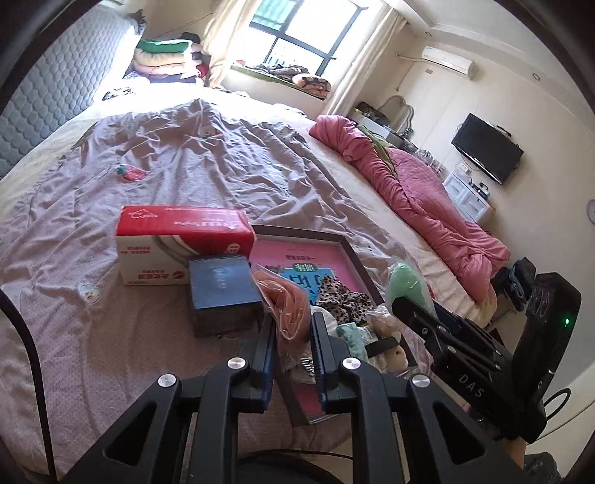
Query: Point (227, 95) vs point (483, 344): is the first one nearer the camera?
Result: nope
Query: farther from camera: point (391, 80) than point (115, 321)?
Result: yep
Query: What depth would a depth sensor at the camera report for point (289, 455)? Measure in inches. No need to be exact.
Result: 8 inches
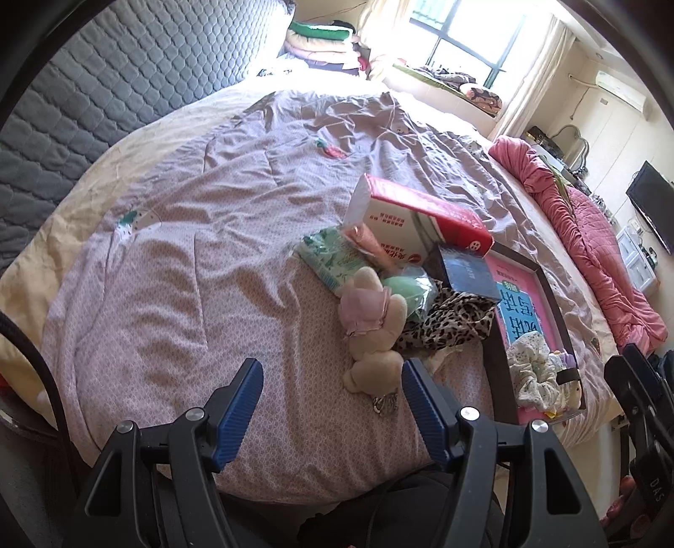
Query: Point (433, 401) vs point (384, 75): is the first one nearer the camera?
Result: yep
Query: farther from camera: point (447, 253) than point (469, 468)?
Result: yep
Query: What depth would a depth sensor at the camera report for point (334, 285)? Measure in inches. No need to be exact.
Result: 10 inches
